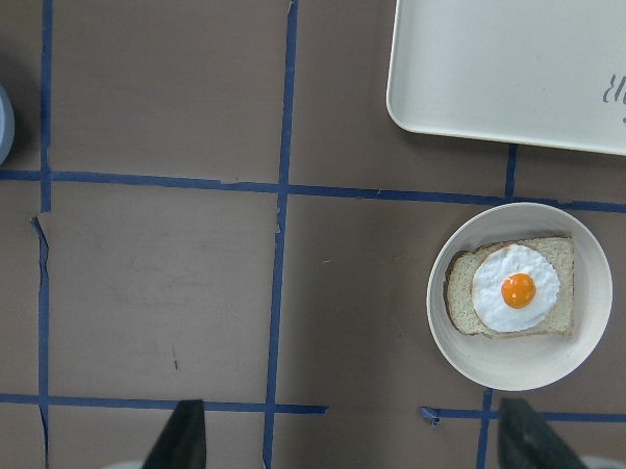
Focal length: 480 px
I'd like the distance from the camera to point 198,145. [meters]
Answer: That's 0.494 meters.
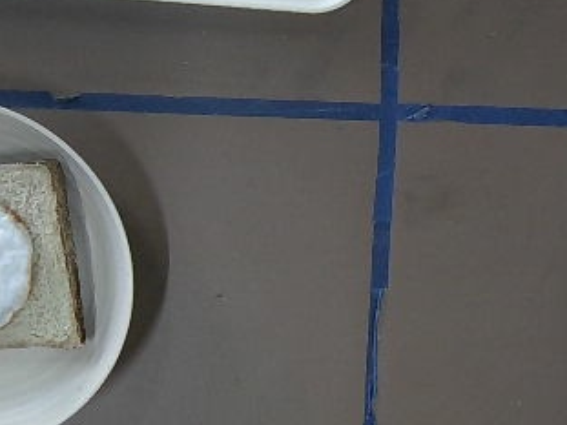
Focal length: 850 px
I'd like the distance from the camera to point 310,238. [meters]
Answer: That's 0.489 meters.
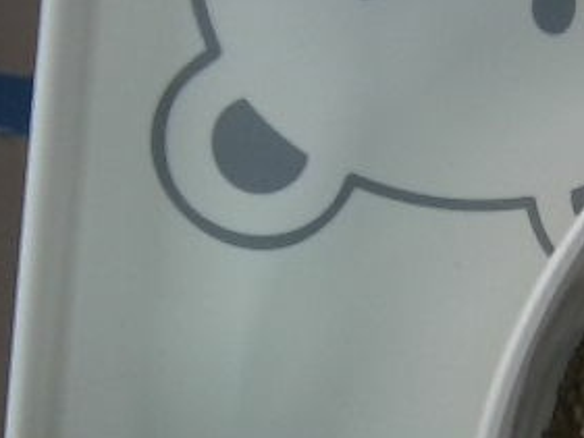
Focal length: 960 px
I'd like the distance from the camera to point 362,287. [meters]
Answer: That's 0.189 meters.
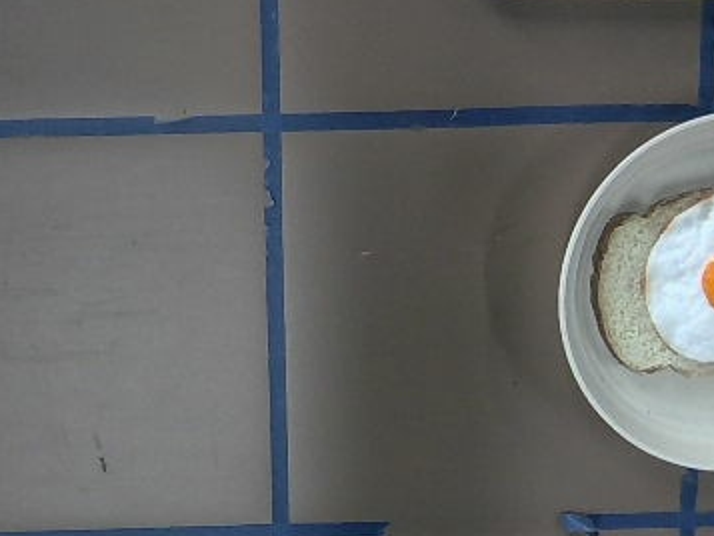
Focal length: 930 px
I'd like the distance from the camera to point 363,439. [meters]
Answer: That's 0.540 meters.
